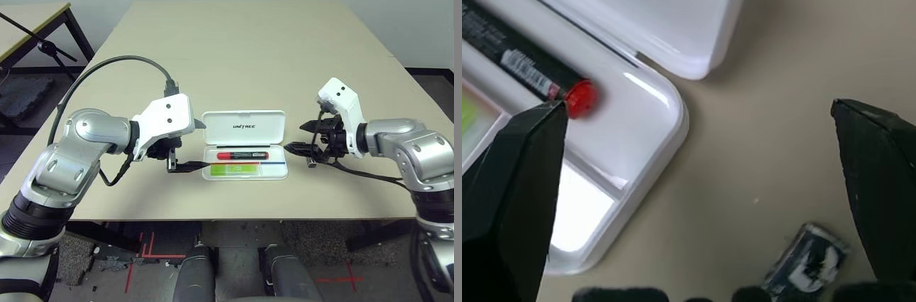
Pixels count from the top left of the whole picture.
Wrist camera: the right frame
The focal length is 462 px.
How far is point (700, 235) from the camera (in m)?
0.176
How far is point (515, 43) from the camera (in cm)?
18.9
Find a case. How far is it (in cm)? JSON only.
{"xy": [649, 136], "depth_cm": 18.4}
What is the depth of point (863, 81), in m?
0.185
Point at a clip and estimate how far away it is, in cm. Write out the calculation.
Pixel: (806, 261)
Endpoints: (783, 253), (828, 286)
Size in pixels = sqrt((828 - 783)^2 + (286 - 253)^2) = 56 px
True size: about 1.9 cm
Depth = focal length * true size / size in pixels = 462 * 1.9 / 56 = 15.7 cm
